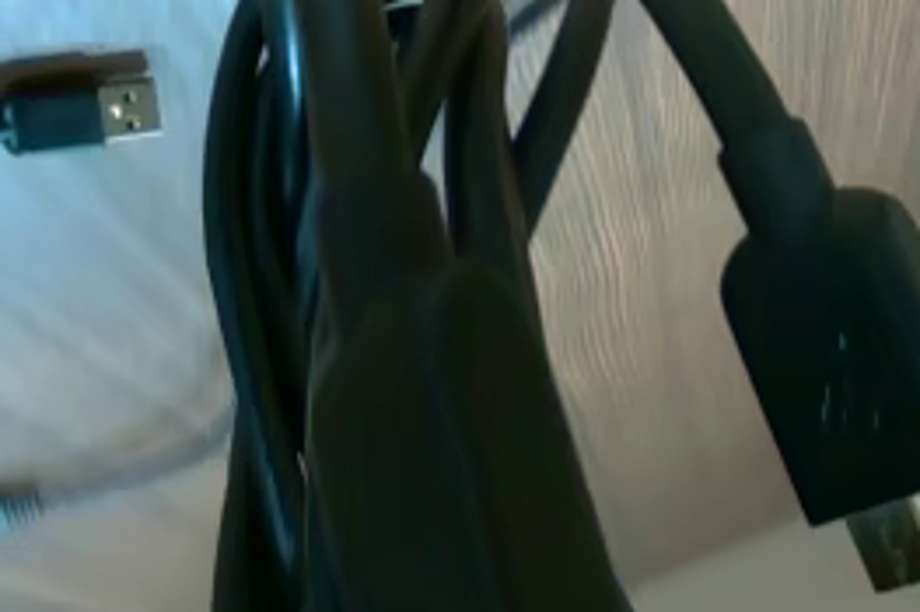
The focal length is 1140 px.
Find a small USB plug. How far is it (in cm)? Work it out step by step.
Position in the image: (68, 113)
Opposite edges: (10, 119), (155, 100)
Span in the image = √((155 - 10)² + (119 - 100)²) = 146 px
Physical span ≈ 3.0 cm
Distance = focal length · physical span / span in the image = 1140 · 3.0 / 146 = 23.4 cm
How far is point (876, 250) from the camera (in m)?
0.083
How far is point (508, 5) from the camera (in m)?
0.269
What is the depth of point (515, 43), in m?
0.278
